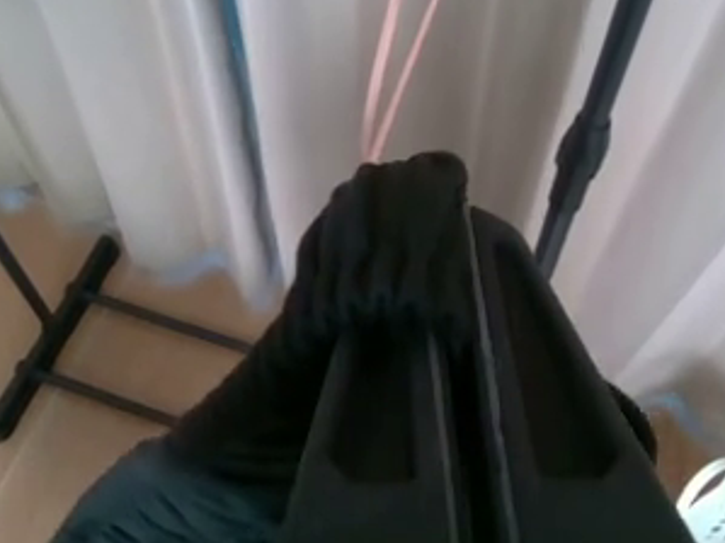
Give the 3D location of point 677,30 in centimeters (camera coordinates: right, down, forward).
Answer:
(29.5, -22.6, 71.5)

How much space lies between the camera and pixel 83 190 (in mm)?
1316

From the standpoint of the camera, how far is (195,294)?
1.33 m

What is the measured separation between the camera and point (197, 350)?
50.53 inches

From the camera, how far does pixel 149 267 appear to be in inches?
52.90

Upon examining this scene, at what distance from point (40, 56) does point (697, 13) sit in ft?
2.67

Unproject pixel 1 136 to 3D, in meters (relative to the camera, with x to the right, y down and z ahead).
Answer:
(-0.583, -0.218, 1.264)

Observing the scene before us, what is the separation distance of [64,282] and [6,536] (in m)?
0.42

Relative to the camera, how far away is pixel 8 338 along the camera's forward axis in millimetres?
1285

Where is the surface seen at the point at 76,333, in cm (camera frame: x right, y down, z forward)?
(-47.1, 10.2, 129.4)

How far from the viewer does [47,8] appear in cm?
93.5

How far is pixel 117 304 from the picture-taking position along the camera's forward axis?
1320mm

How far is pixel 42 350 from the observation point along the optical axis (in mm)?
1261

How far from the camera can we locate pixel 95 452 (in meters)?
1.20
